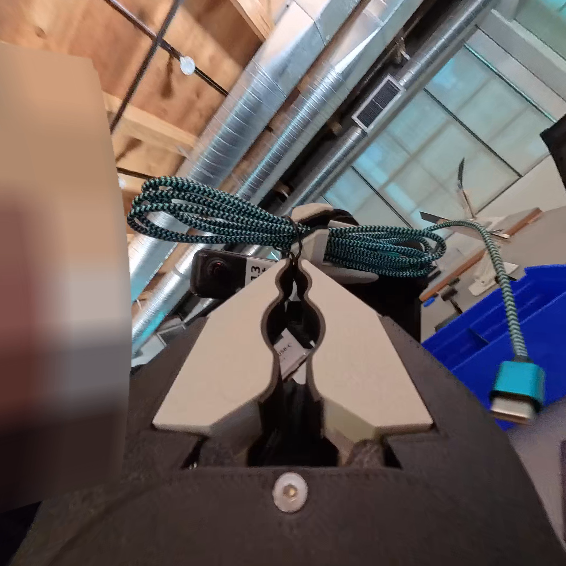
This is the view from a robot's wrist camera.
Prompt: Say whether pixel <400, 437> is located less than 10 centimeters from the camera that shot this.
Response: Yep

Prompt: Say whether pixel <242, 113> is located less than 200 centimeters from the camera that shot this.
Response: Nope

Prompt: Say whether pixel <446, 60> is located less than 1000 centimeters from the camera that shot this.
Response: Yep

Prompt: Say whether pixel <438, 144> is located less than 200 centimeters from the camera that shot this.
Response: Nope

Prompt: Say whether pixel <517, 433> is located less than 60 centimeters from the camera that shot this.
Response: Yep

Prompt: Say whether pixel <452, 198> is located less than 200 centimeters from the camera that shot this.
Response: Nope

